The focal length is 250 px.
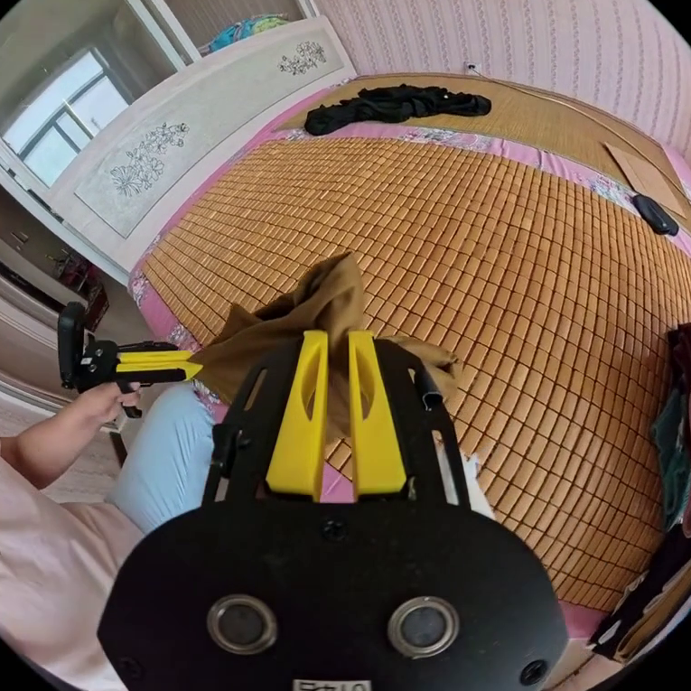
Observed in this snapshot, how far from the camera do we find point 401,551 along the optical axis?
0.138 feet

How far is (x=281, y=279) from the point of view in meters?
0.51

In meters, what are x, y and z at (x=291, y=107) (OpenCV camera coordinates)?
(-0.282, -1.285, 0.974)

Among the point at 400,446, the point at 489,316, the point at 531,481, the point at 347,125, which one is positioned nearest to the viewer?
the point at 400,446

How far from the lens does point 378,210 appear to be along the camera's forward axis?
1.697ft

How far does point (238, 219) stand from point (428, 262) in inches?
22.86

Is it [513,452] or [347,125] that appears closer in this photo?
[513,452]

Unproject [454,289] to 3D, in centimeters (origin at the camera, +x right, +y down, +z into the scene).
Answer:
(18.9, -9.4, 40.7)

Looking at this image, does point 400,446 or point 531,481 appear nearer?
point 400,446

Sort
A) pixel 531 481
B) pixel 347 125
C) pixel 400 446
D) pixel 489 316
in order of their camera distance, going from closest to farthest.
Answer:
pixel 400 446
pixel 531 481
pixel 489 316
pixel 347 125

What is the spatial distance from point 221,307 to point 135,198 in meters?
0.78

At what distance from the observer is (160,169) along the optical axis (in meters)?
0.72

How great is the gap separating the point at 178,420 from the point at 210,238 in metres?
0.54

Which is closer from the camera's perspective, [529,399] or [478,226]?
[529,399]

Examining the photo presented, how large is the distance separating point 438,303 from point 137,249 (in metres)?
1.17

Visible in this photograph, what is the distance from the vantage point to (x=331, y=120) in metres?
0.74

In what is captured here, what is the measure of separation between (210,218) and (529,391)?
0.99 metres

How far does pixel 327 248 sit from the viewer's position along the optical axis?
51.4cm

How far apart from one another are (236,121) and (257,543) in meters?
1.44

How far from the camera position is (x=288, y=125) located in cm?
91.9

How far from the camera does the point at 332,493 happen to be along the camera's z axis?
1.094 feet

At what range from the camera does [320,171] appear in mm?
650

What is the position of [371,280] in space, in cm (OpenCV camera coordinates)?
(4.9, -11.9, 45.6)
